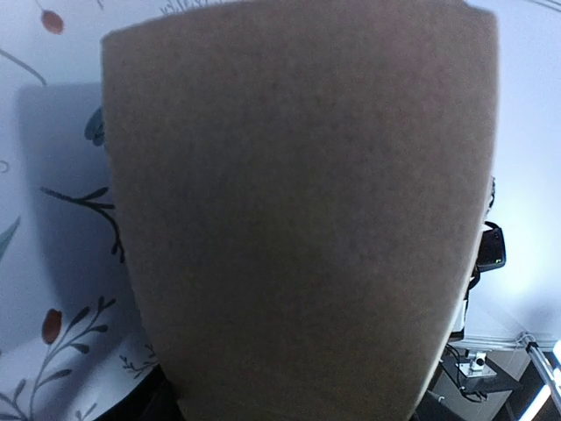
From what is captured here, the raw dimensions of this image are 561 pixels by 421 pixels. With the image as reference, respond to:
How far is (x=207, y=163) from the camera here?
0.05 m

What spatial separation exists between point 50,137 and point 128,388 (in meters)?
0.10

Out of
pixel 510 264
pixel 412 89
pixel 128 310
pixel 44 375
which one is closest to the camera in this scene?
pixel 412 89

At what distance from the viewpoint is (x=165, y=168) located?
0.05 m

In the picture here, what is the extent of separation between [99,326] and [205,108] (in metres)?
0.09

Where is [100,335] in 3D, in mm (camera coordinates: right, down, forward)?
(-62, 46, 86)

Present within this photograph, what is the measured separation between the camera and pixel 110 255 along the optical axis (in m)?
0.09

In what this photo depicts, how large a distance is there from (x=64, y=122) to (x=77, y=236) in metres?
0.03

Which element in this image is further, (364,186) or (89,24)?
(89,24)

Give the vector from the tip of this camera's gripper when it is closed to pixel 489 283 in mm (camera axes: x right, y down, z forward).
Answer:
(621, 175, 614)

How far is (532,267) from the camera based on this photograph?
658 mm

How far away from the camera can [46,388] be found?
0.06m

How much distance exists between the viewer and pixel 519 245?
25.90 inches

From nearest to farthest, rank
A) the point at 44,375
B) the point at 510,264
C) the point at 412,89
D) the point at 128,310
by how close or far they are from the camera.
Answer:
the point at 412,89 → the point at 44,375 → the point at 128,310 → the point at 510,264

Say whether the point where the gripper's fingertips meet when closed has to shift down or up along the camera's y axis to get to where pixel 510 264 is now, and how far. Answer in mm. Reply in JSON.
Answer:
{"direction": "down", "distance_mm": 117}

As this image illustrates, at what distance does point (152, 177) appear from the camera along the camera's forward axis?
4.9 centimetres

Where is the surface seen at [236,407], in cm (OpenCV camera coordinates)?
(-1.1, 5.1, 6.4)

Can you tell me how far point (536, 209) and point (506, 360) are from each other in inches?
108.65

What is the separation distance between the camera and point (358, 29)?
36mm

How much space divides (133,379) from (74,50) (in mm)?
124

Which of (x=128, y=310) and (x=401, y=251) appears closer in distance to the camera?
(x=401, y=251)

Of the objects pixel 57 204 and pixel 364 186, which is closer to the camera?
pixel 364 186

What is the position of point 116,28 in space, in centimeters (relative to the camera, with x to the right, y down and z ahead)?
(-5.1, -5.6, 7.4)

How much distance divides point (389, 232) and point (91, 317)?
0.09 m

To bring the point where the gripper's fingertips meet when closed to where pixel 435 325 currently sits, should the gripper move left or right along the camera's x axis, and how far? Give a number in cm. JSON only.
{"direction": "right", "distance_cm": 2.8}

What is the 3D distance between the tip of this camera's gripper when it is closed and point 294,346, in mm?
47

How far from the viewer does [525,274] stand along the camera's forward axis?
2.191ft
